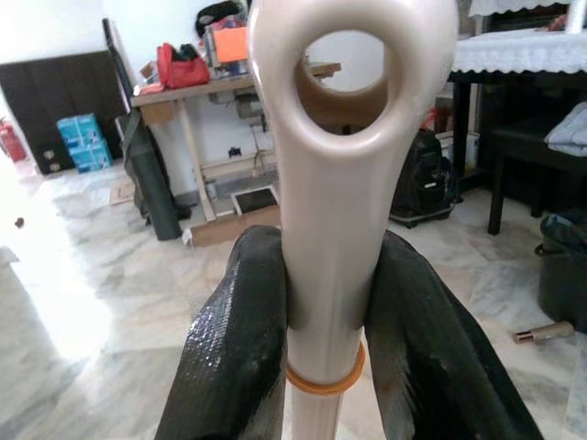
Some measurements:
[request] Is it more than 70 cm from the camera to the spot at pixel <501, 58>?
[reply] Yes
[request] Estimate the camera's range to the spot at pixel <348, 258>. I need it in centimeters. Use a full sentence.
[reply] The estimated depth of the spot at pixel <348, 258> from the camera is 7.2 cm.
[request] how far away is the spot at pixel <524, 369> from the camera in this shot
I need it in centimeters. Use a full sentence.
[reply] Seen from the camera, the spot at pixel <524, 369> lies at a depth of 95.0 cm.
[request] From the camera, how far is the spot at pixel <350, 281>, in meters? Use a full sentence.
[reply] The range from the camera to the spot at pixel <350, 281> is 0.076 m.
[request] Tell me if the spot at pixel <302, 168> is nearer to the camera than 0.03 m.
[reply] No
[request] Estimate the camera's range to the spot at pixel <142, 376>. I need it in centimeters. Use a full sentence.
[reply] In this image, the depth of the spot at pixel <142, 376> is roughly 108.1 cm.
